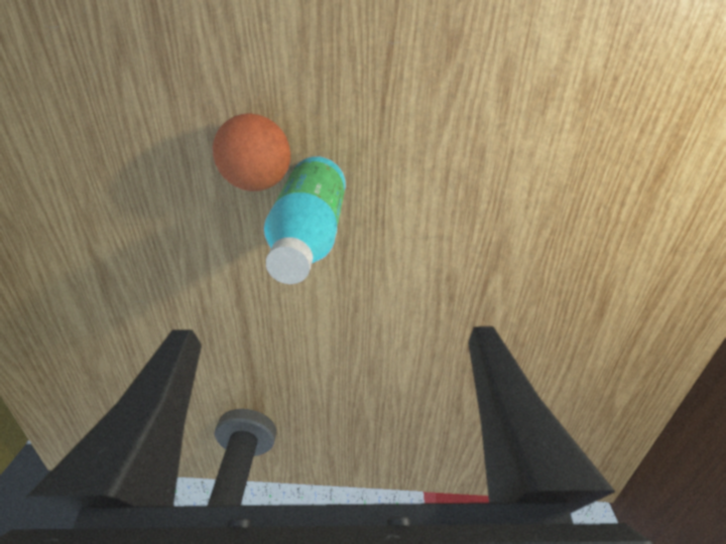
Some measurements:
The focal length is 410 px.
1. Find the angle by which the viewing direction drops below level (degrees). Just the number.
57
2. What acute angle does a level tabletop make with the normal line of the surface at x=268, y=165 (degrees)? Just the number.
51
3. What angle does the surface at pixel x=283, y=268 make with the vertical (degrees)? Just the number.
90
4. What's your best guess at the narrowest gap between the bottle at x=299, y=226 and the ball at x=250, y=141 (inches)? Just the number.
0.2
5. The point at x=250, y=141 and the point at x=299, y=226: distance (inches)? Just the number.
3.7
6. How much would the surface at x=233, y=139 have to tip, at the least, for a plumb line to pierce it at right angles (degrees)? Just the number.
38
